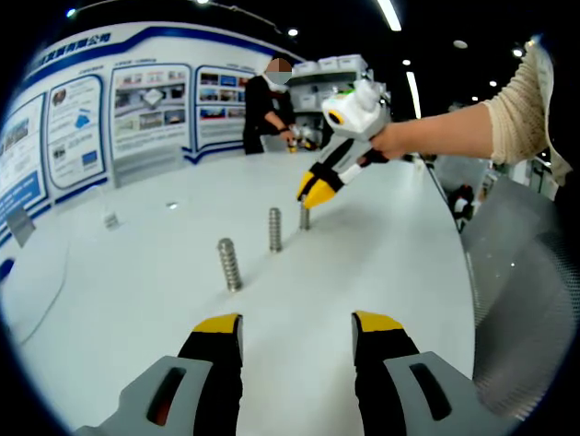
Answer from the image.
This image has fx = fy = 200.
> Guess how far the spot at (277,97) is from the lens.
Somewhere near 131 centimeters.
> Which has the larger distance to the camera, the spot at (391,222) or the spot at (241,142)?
My answer is the spot at (241,142).
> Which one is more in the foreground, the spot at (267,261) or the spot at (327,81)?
Looks like the spot at (267,261).
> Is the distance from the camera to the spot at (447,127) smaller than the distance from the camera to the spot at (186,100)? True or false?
true
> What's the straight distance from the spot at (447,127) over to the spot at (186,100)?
approx 230 centimeters
